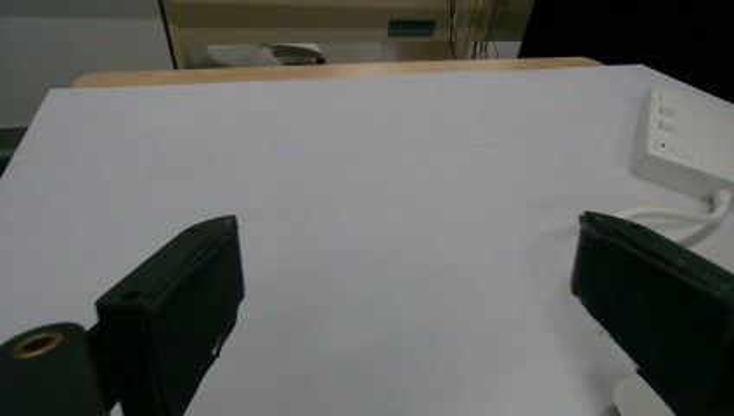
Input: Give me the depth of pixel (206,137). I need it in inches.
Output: 12.4
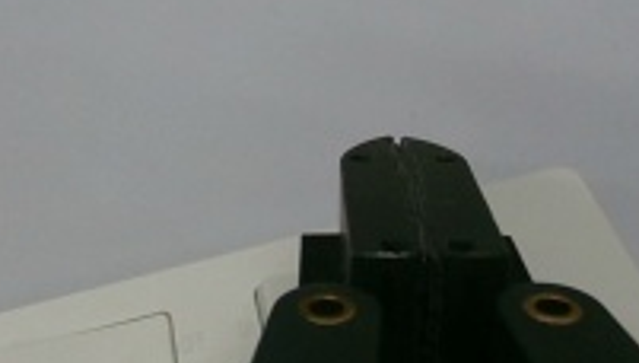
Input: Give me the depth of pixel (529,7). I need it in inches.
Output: 7.5
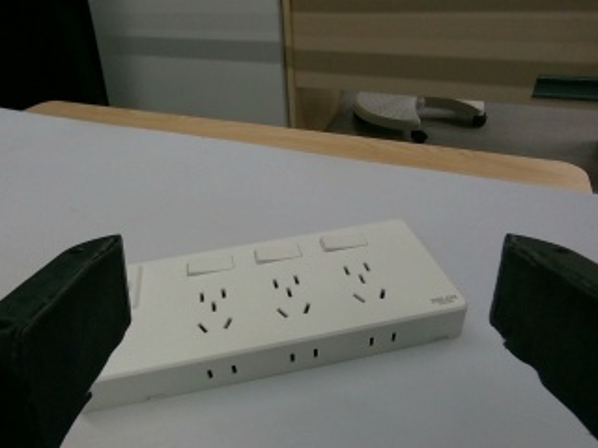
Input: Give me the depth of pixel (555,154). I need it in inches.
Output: 67.2
